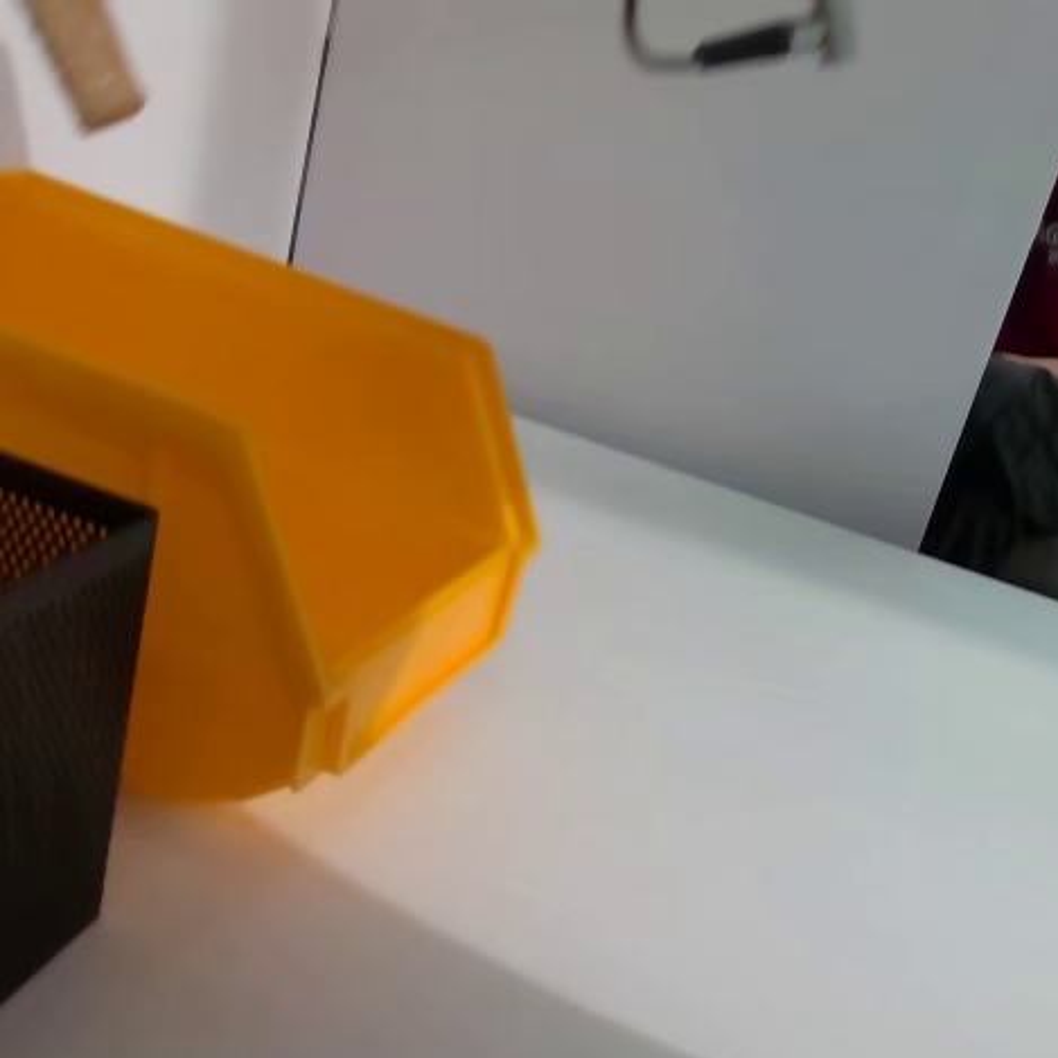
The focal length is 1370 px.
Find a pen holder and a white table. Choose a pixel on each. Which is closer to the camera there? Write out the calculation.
Pen holder: pixel (57, 725), depth ≈ 28.8 cm
White table: pixel (903, 833), depth ≈ 48.5 cm
Comparison: 28.8 < 48.5
Answer: pen holder
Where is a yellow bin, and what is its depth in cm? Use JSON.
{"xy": [271, 517], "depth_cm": 33.4}
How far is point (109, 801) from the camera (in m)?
0.32
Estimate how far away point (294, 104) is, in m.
0.78
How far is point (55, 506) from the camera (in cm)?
30.5
